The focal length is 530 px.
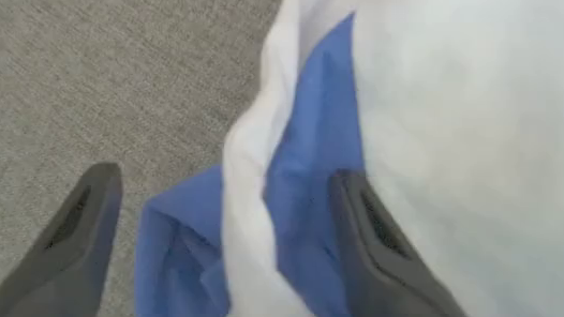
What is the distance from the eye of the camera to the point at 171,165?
0.431 ft

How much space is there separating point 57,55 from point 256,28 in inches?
2.27

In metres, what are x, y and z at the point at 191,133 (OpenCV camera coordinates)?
(-0.023, -0.006, 0.131)

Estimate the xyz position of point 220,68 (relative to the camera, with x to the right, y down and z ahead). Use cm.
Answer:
(-1.5, -2.3, 13.1)

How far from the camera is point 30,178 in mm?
139

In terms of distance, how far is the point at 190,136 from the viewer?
0.13 m

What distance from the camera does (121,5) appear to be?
13.7 cm

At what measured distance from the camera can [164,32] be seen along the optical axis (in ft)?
0.44

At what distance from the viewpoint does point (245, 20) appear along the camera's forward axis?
13.1cm

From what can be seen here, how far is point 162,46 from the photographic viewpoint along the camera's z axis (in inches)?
5.28

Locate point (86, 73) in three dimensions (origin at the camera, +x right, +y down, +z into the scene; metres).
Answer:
(-0.053, -0.023, 0.138)

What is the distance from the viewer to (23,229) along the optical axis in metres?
0.14

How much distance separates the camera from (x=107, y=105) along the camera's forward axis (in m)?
0.14
